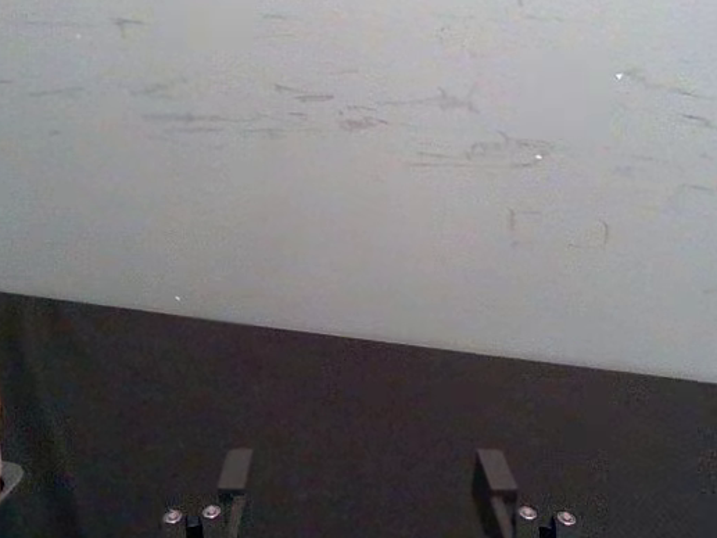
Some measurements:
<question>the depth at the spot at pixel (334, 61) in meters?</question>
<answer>Approx. 0.351 meters</answer>
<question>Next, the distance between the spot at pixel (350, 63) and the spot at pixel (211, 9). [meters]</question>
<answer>Approx. 0.094 meters</answer>
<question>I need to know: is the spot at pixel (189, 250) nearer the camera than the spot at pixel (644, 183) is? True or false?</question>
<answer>False</answer>
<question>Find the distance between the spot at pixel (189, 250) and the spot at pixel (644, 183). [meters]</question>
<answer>Approx. 0.328 meters</answer>
